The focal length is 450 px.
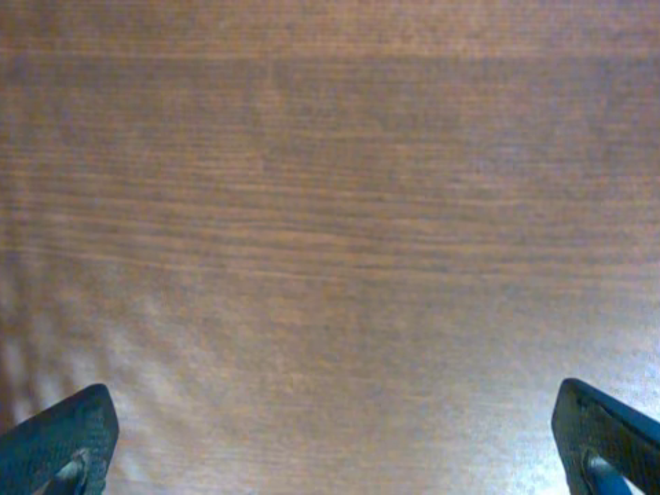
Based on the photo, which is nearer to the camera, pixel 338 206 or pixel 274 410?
pixel 338 206

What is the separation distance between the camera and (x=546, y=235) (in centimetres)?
20.7

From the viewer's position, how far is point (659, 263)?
20.2 cm

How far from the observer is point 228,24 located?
210mm

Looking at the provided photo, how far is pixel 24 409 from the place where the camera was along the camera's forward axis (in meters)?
0.260

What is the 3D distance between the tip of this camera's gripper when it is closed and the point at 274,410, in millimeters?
157

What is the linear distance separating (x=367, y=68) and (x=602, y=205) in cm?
12.5

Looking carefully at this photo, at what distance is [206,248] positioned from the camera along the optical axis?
22.9 centimetres

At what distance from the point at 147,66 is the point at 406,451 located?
235 mm

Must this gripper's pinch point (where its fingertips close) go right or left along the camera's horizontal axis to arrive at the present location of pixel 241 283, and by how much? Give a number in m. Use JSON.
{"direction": "left", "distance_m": 0.046}

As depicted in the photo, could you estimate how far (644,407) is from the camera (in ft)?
0.702

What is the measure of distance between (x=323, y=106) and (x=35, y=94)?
0.149 metres

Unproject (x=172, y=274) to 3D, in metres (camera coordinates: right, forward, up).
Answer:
(-0.082, 0.234, -0.014)

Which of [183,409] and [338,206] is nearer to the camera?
[338,206]

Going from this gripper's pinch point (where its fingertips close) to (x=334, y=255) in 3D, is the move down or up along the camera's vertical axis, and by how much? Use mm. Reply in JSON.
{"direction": "up", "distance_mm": 30}

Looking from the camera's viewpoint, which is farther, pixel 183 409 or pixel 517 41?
pixel 183 409

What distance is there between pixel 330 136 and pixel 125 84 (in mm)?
105

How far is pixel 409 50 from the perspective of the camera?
7.94 inches

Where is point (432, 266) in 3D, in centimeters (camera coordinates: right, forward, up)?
(5.0, 21.6, -0.9)

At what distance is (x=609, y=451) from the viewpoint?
0.076 metres

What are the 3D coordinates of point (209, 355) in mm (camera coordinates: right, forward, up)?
(-64, 239, -58)

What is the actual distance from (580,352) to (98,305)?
0.820 feet

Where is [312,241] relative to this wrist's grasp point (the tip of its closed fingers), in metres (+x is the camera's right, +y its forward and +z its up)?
(-0.009, 0.126, 0.037)

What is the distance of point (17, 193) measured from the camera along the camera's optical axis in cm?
23.8

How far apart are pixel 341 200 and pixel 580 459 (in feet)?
0.501
